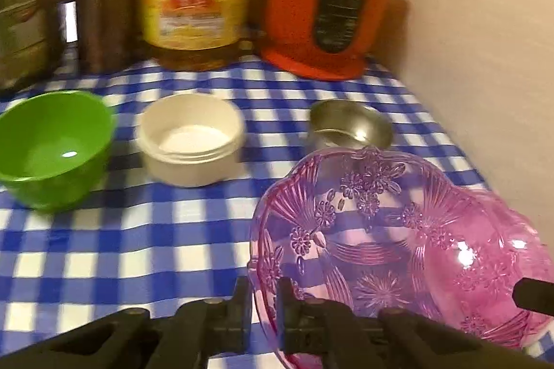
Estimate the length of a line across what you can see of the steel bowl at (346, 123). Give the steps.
Real size ≈ 10.6 cm
Edges: (308, 125), (391, 123)
Apparent size = sqrt((391 - 308)^2 + (125 - 123)^2) = 83 px
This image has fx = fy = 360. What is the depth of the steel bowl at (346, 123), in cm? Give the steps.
Distance = focal length * real size / apparent size = 360 * 10.6 / 83 = 46.0 cm
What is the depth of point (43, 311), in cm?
25.8
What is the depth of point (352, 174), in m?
0.222
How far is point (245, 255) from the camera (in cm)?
32.9
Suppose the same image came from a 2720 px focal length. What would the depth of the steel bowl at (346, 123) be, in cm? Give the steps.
Distance = focal length * real size / apparent size = 2720 * 10.6 / 83 = 347.4 cm
